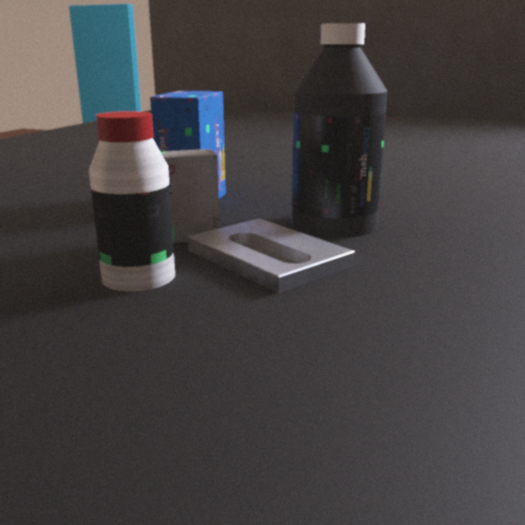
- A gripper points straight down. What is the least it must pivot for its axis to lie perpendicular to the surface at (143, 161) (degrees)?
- 65°.
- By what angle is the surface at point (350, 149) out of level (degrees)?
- 90°.
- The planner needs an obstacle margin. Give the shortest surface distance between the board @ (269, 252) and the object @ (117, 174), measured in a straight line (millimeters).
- 27 mm.
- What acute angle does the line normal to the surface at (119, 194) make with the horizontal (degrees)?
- 1°.
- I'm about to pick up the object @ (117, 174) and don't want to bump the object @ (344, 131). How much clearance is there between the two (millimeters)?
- 114 mm.
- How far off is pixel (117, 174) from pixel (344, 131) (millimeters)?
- 164 mm.
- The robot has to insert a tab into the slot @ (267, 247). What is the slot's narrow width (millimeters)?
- 22 mm.
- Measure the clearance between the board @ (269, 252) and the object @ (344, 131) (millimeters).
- 23 mm.
